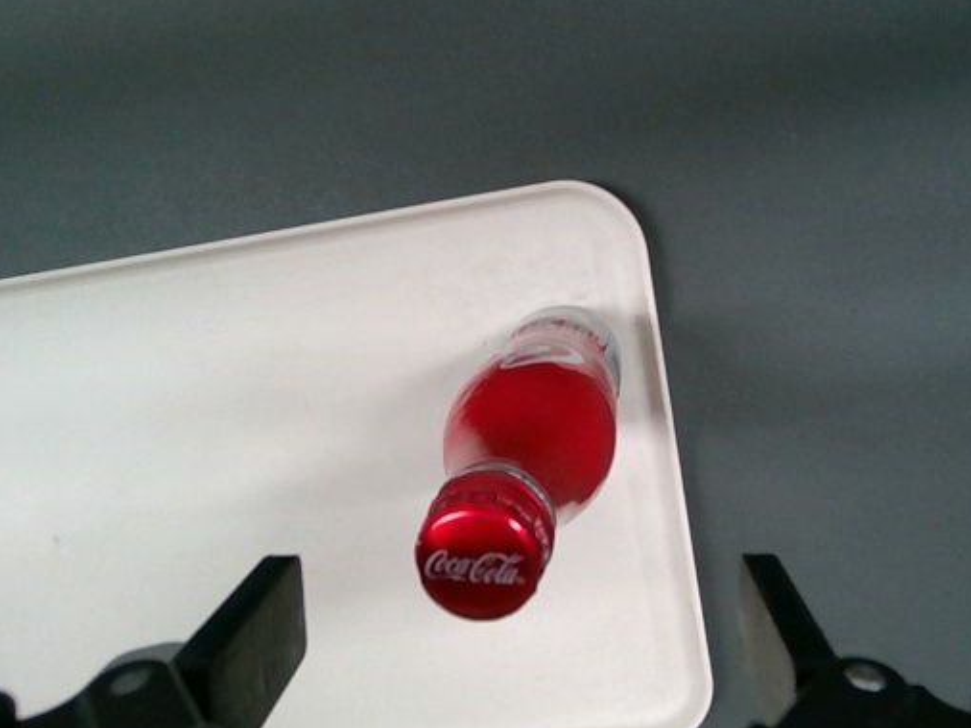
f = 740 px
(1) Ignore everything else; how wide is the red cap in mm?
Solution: Maybe 28 mm.
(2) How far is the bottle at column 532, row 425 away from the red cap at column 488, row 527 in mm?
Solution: About 50 mm apart.
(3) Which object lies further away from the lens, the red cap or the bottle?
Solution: The bottle, it's more distant.
